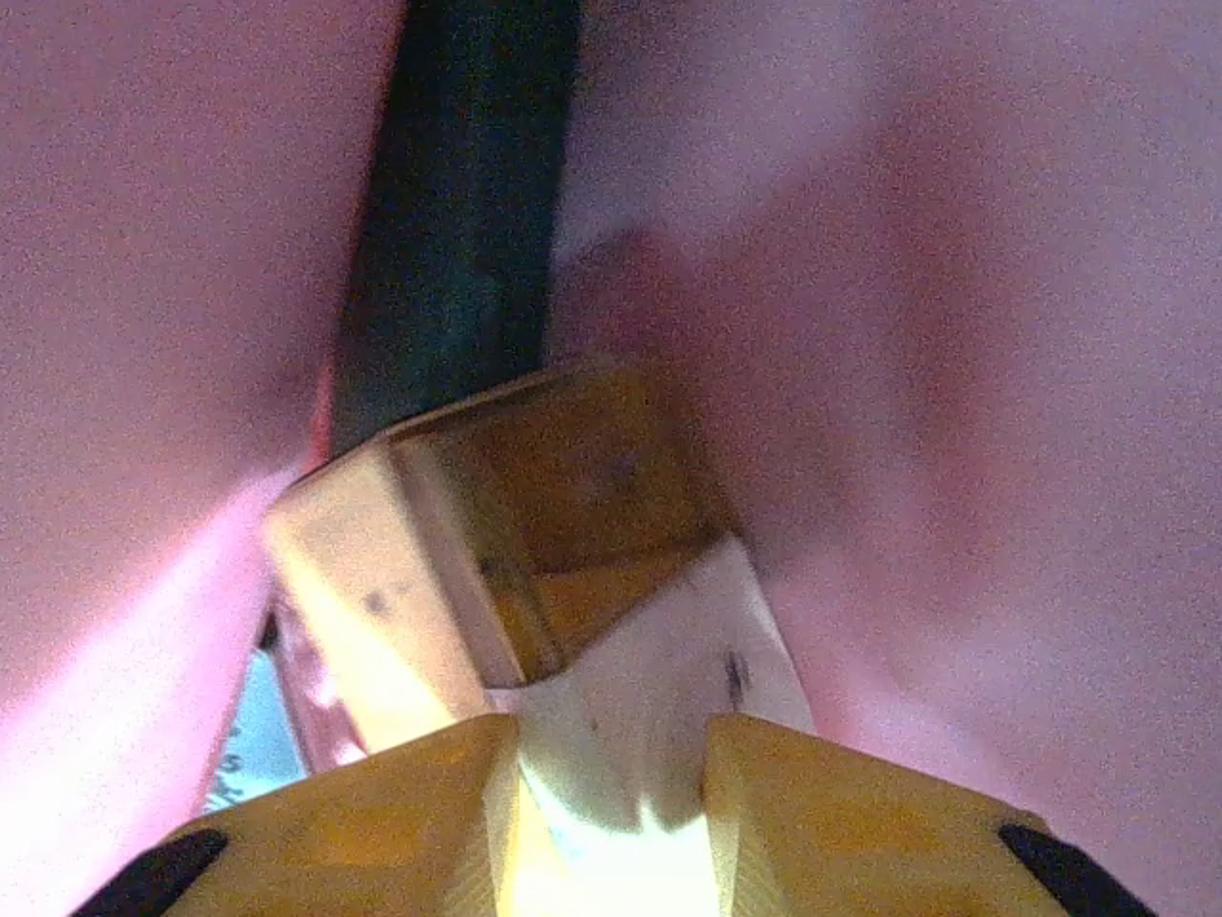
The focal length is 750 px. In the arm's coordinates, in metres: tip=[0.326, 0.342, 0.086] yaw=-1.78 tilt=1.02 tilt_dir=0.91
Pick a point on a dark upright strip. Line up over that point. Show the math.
Dark upright strip: at (461, 213)
Going straight down, the gripper lands at: (616, 750)
Gap right in the picture ≈ -0.030 m
Gap up in the picture ≈ 0.070 m
Picture right, in the arm's axes = (cos(yaw), sin(yaw)) = (cos(-1.78), sin(-1.78)) = (-0.208, -0.978)
Picture up, in the arm's axes = (-sin(yaw), cos(yaw)) = (0.978, -0.208)
Move = gap right * picture right + gap up * picture up = -0.030 * (-0.208, -0.978) + 0.070 * (0.978, -0.208) = (0.075, 0.015) m
Target = tip + move = (0.326, 0.342) + (0.075, 0.015) = (0.401, 0.357) m
Length of the move = sqrt(0.075^2 + 0.015^2) = 0.076 m
Lined up to begin with (within 0.02 m)? 0.076 >= 0.02, so no
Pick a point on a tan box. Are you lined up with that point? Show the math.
Tan box: at (556, 518)
Going straight down, the gripper lands at: (616, 750)
Gap right in the picture ≈ -0.007 m
Gap up in the picture ≈ 0.028 m
Picture right, in the arm's axes = (cos(yaw), sin(yaw)) = (cos(-1.78), sin(-1.78)) = (-0.208, -0.978)
Picture up, in the arm's axes = (-sin(yaw), cos(yaw)) = (0.978, -0.208)
Move = gap right * picture right + gap up * picture up = -0.007 * (-0.208, -0.978) + 0.028 * (0.978, -0.208) = (0.029, 0.001) m
Target = tip + move = (0.326, 0.342) + (0.029, 0.001) = (0.355, 0.343) m
Length of the move = sqrt(0.029^2 + 0.001^2) = 0.029 m
Lined up (within 0.02 m)? 0.029 >= 0.02, so no
